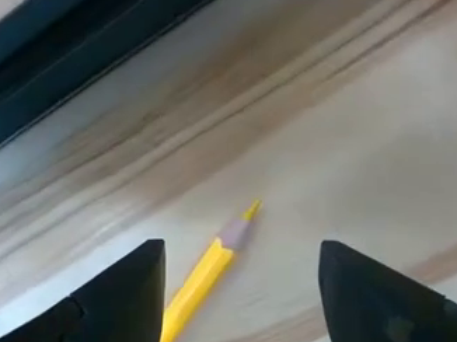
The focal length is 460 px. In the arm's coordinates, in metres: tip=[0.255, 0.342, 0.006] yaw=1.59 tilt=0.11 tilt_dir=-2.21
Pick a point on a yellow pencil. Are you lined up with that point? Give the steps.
Yellow pencil: pixel (216, 258)
Going straight down, the gripper lands at: (251, 240)
Offset right in the picture: about -0.010 m
Offset up in the picture: about -0.005 m
Picture right, in the arm's axes = (cos(yaw), sin(yaw)) = (cos(1.59), sin(1.59)) = (-0.019, 1.000)
Picture up, in the arm's axes = (-sin(yaw), cos(yaw)) = (-1.000, -0.019)
Move = offset right * picture right + offset up * picture up = -0.010 * (-0.019, 1.000) + (-0.005) * (-1.000, -0.019) = (0.005, -0.010) m
New position = tip + move = (0.255, 0.342) + (0.005, -0.010) = (0.260, 0.332) m
Distance to move = sqrt(0.005^2 + (-0.010)^2) = 0.011 m
Lined up (within 0.02 m)? 0.011 < 0.02, so yes
